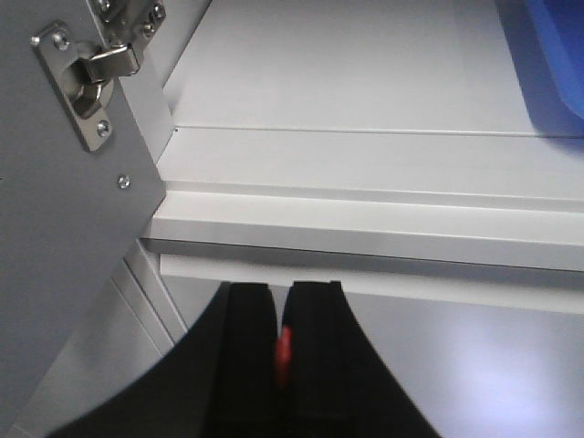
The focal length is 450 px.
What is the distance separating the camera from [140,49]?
238 mm

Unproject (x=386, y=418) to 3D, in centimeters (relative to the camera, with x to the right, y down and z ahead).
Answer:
(1.6, 3.4, 7.0)

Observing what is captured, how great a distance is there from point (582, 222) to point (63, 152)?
27.3 centimetres

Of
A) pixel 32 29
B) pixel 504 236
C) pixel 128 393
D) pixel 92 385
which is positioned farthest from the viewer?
pixel 92 385

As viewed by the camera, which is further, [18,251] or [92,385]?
[92,385]

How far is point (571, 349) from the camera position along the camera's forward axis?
0.31m

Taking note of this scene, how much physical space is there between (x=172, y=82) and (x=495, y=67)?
26.1 centimetres

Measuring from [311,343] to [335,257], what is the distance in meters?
0.20

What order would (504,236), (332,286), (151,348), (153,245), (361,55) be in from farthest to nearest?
(151,348)
(361,55)
(153,245)
(504,236)
(332,286)

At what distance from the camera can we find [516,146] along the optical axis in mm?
290

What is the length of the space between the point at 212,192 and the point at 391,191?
0.378 feet

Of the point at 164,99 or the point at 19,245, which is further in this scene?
the point at 164,99

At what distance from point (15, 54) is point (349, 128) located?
20.8cm

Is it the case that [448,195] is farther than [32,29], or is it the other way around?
[448,195]

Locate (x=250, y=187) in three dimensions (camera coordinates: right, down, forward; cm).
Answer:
(-2.0, -0.8, 29.1)

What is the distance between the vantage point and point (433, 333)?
32.9 cm

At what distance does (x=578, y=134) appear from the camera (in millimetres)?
290

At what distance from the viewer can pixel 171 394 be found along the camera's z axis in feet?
0.23

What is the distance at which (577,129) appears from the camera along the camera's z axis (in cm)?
29.4

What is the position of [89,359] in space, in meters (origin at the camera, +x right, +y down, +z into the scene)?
(-0.201, 0.168, 0.479)

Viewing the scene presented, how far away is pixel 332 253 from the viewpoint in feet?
0.94

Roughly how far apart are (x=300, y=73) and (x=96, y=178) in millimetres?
205

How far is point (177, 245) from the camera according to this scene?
310 millimetres
